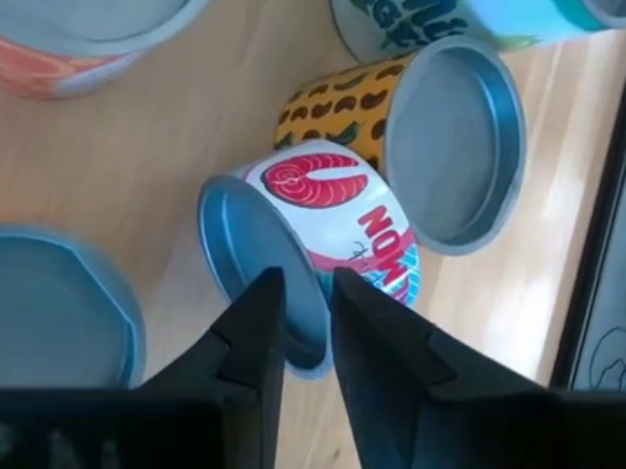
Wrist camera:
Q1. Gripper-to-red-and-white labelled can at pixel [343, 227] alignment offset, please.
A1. 0.3 in right; 0.4 in up.

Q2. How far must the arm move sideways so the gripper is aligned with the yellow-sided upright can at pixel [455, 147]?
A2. 2.0 in right.

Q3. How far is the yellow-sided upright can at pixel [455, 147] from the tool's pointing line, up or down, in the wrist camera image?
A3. 0.8 in up.

